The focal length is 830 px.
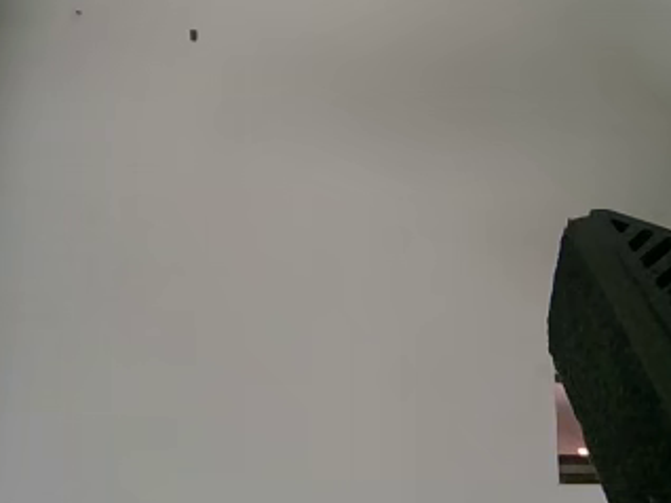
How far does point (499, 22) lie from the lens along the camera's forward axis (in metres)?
0.452

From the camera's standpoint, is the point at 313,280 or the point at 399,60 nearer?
the point at 313,280

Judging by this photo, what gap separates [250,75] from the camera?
41.3 cm

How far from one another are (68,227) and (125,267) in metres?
0.032

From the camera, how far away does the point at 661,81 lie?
1.535 ft

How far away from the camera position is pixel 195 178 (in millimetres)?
396

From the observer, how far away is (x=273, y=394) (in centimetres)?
38.4

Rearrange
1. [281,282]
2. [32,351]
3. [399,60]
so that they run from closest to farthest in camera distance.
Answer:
[32,351], [281,282], [399,60]

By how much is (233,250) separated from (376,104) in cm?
10.8

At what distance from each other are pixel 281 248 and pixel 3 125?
0.144m

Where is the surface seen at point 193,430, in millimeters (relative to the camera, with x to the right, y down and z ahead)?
(-63, 78, 373)

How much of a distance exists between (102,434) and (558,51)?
1.018ft

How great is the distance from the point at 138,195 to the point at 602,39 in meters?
0.275

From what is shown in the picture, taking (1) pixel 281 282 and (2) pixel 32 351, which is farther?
(1) pixel 281 282

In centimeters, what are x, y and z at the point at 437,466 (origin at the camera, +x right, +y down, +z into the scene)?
(4.7, 9.8, 39.5)

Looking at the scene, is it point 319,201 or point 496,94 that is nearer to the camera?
point 319,201

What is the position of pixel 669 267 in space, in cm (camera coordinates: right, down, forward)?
(3.9, 0.2, 9.8)

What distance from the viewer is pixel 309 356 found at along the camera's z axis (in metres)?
0.391

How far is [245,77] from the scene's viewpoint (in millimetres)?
412

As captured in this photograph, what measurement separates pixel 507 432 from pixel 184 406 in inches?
6.04

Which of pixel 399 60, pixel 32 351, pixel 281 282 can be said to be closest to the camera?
pixel 32 351

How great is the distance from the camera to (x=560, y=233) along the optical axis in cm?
43.5

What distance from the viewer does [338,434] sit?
0.387m
